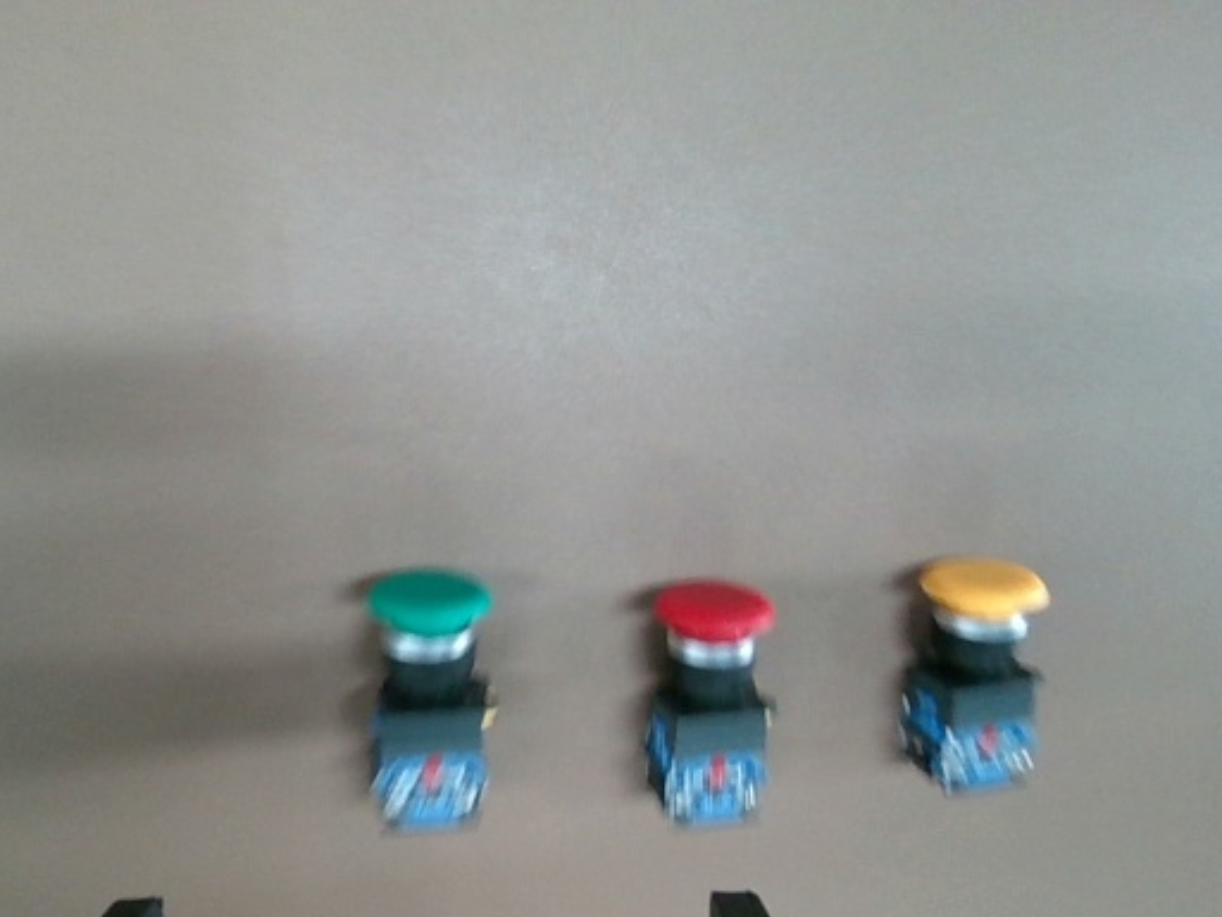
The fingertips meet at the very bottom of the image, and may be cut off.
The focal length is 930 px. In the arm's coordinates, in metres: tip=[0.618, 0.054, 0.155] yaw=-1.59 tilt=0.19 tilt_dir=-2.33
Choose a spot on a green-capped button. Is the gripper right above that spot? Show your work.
Green-capped button: at (427, 601)
Going straight down, the gripper lands at: (402, 676)
Error right in the picture ≈ 0.009 m
Error up in the picture ≈ 0.023 m
Picture right, in the arm's axes = (cos(yaw), sin(yaw)) = (cos(-1.59), sin(-1.59)) = (-0.019, -1.000)
Picture up, in the arm's axes = (-sin(yaw), cos(yaw)) = (1.000, -0.019)
Move = error right × picture right + error up × picture up = 0.009 × (-0.019, -1.000) + 0.023 × (1.000, -0.019) = (0.023, -0.009) m
New position = tip + move = (0.618, 0.054) + (0.023, -0.009) = (0.641, 0.045) m
Length of the move = √(0.023² + (-0.009)²) = 0.025 m
Lined up (within 0.02 m)? 0.025 ≥ 0.02, so no
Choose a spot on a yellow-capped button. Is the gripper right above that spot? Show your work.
Yellow-capped button: at (977, 589)
Going straight down, the gripper lands at: (402, 676)
Error right in the picture ≈ 0.194 m
Error up in the picture ≈ 0.016 m
Picture right, in the arm's axes = (cos(yaw), sin(yaw)) = (cos(-1.59), sin(-1.59)) = (-0.019, -1.000)
Picture up, in the arm's axes = (-sin(yaw), cos(yaw)) = (1.000, -0.019)
Move = error right × picture right + error up × picture up = 0.194 × (-0.019, -1.000) + 0.016 × (1.000, -0.019) = (0.012, -0.194) m
New position = tip + move = (0.618, 0.054) + (0.012, -0.194) = (0.630, -0.140) m
Length of the move = √(0.012² + (-0.194)²) = 0.194 m
Lined up (within 0.02 m)? 0.194 ≥ 0.02, so no
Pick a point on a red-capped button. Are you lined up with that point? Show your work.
Red-capped button: at (701, 608)
Going straight down, the gripper lands at: (402, 676)
Error right in the picture ≈ 0.098 m
Error up in the picture ≈ 0.014 m
Picture right, in the arm's axes = (cos(yaw), sin(yaw)) = (cos(-1.59), sin(-1.59)) = (-0.019, -1.000)
Picture up, in the arm's axes = (-sin(yaw), cos(yaw)) = (1.000, -0.019)
Move = error right × picture right + error up × picture up = 0.098 × (-0.019, -1.000) + 0.014 × (1.000, -0.019) = (0.012, -0.098) m
New position = tip + move = (0.618, 0.054) + (0.012, -0.098) = (0.630, -0.044) m
Length of the move = √(0.012² + (-0.098)²) = 0.099 m
Lined up (within 0.02 m)? 0.099 ≥ 0.02, so no
